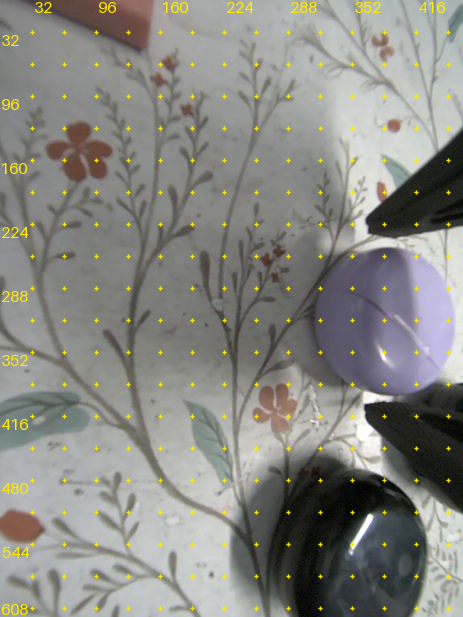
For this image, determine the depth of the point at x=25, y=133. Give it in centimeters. Approx. 6.6 centimeters
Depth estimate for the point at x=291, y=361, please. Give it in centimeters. Approx. 9.1 centimeters
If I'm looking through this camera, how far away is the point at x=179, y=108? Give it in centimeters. Approx. 8.1 centimeters
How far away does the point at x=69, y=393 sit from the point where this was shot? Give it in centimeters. Approx. 6.6 centimeters
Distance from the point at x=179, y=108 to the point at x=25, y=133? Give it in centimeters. Approx. 4.0 centimeters
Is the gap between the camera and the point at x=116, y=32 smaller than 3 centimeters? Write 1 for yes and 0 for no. 0
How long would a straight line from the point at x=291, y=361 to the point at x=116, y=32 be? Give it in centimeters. Approx. 10.5 centimeters
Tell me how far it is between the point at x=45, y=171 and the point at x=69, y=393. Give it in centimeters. Approx. 5.6 centimeters
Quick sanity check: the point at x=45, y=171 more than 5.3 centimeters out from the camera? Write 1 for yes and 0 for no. 1
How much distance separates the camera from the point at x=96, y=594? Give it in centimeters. Approx. 6.6 centimeters
